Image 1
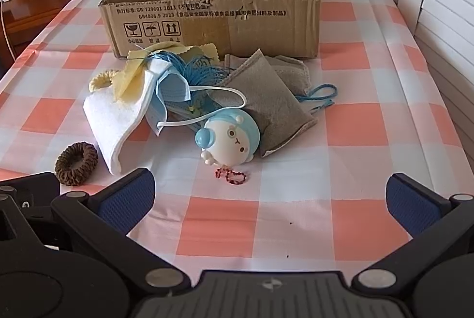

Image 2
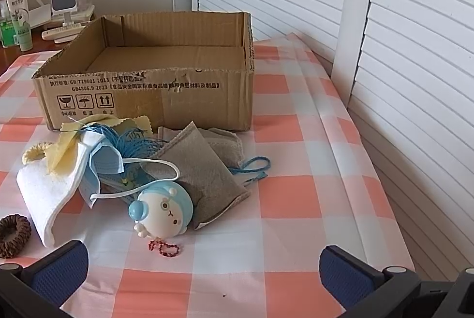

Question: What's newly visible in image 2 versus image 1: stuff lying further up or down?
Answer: Up.

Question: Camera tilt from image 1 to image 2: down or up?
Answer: Up.

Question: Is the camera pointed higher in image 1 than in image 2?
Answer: No.

